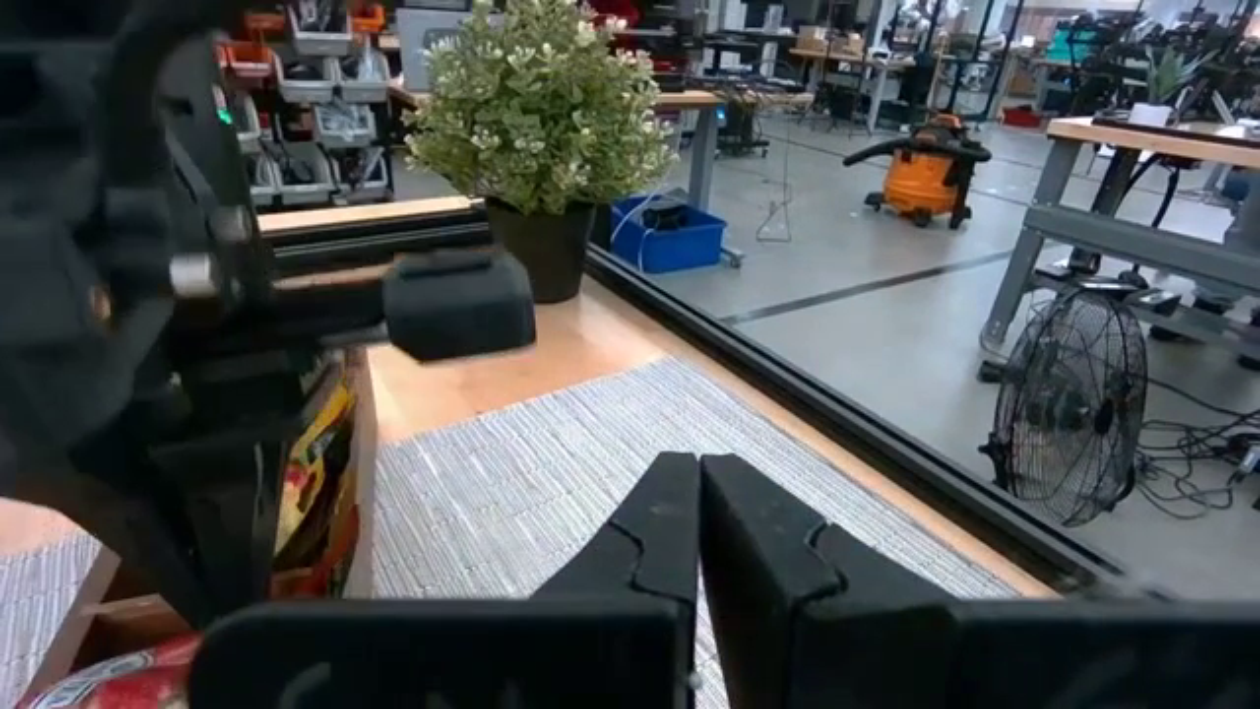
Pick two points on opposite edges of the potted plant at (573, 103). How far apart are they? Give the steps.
True span ≈ 14.5 cm
Edges: (477, 193), (629, 53)
Span in pixels = √((629 - 477)² + (193 - 53)²) = 207 px
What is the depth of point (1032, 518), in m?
0.301
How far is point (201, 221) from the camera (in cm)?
13.4
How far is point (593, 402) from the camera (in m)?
0.395
